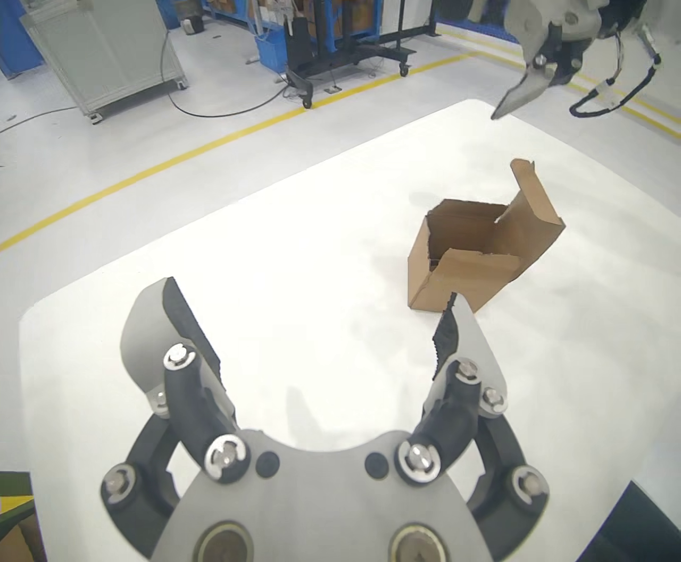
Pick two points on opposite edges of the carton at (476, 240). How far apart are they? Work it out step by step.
Physical size ≈ 10.7 cm
Endpoints: (443, 200), (510, 281)
Size in the image = √((510 - 443)² + (281 - 200)²) = 105 px
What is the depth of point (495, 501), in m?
0.059
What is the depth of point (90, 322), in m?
0.320
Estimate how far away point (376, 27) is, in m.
2.374
